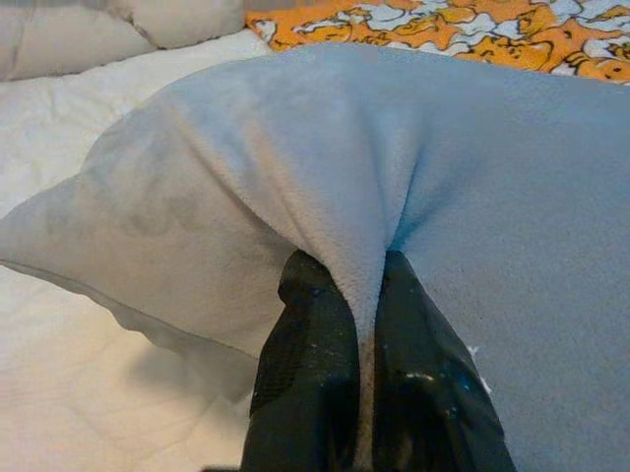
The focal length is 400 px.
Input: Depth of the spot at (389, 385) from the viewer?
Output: 0.061 m
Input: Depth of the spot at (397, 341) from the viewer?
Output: 0.064 m
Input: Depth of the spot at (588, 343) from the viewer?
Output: 0.088 m
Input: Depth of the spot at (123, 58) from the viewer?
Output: 0.895 m
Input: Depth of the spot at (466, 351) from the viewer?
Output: 0.067 m
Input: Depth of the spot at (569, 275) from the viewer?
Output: 0.098 m
